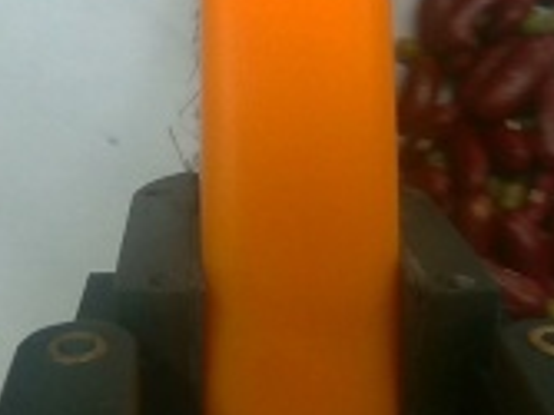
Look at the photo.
What distance separates the orange bar @ 300,177 from the camera, in mm? No need to be exact. Leave out the unit.
Answer: 74
What distance separates the spot at 492,127 from the camera, in mm? No need to be exact. Leave out the unit.
Answer: 133
What distance separates the spot at 18,97 from the camera, in mm? No need to be exact. Leave out the unit.
Answer: 165
